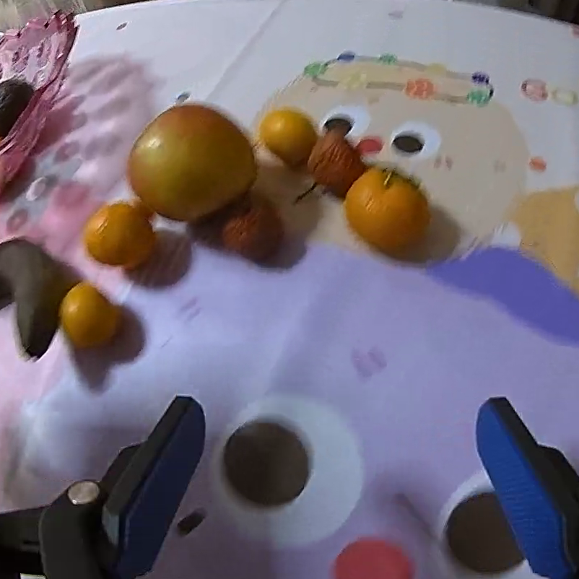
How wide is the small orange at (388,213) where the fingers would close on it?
4.0 cm
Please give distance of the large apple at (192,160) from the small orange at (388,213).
9.0 cm
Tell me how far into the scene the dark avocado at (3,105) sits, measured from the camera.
26.0 cm
